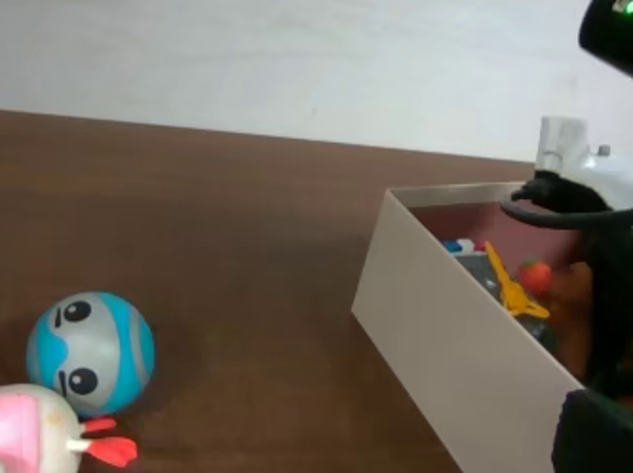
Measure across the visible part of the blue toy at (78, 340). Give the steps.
True size ≈ 5.6 cm
Edge pixels: (43, 315), (144, 387)
Size in the image = √((144 - 43)² + (387 - 315)²) = 124 px
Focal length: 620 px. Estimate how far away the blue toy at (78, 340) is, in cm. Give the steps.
Distance = focal length · true size / size in the image = 620 · 5.6 / 124 = 28.0 cm
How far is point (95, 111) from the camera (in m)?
0.61
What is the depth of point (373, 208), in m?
0.54
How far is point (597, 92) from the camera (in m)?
0.65
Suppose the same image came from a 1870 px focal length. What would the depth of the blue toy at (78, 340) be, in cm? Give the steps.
Distance = focal length · true size / size in the image = 1870 · 5.6 / 124 = 84.5 cm
